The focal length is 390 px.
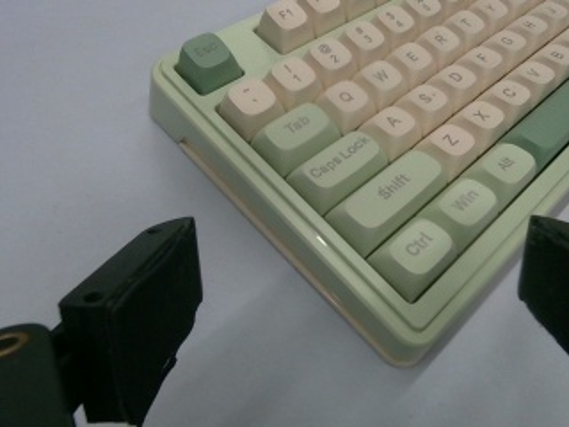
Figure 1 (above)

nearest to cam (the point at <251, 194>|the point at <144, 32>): the point at <251, 194>
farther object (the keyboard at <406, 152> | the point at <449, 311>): the keyboard at <406, 152>
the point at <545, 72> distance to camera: 0.15 m
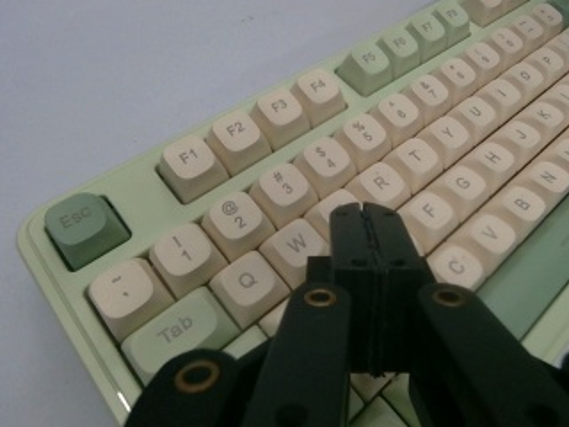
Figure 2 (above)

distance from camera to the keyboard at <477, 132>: 0.15 m
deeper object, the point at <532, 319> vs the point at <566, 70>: the point at <566, 70>
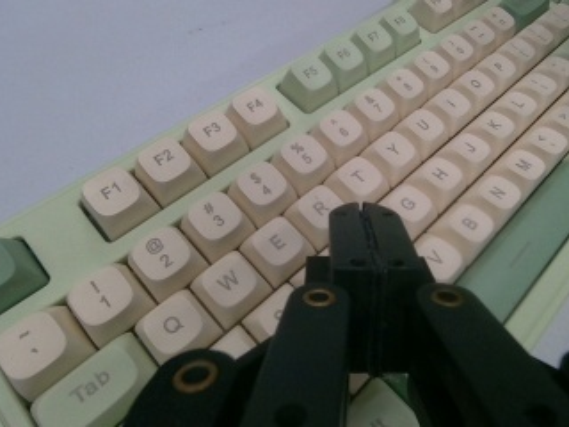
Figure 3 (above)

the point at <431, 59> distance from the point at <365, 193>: 0.08 m
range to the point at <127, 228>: 0.13 m
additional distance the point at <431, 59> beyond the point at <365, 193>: 0.03 m
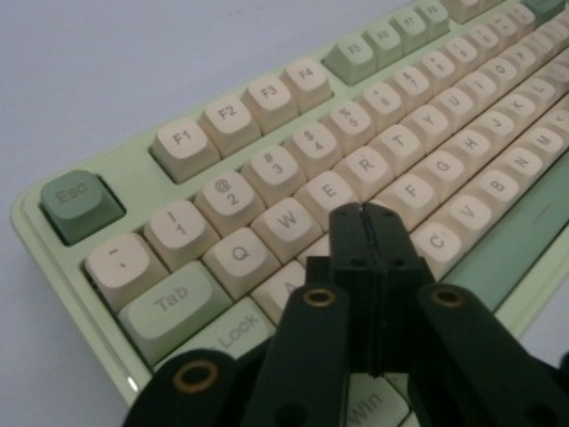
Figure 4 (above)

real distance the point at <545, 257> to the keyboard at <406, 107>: 0.08 m
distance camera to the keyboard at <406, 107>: 0.16 m
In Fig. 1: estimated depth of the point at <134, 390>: 0.07 m
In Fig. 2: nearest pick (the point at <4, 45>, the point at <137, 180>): the point at <137, 180>
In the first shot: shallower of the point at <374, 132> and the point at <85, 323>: the point at <85, 323>
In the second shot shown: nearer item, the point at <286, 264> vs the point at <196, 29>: the point at <286, 264>
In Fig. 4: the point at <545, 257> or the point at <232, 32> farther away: the point at <232, 32>
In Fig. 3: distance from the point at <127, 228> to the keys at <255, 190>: 0.04 m
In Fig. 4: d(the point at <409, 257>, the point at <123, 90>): 0.18 m
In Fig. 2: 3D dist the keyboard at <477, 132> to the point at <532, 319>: 0.08 m
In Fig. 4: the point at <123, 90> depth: 0.21 m
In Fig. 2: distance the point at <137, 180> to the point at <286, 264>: 0.06 m
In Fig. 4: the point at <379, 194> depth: 0.14 m
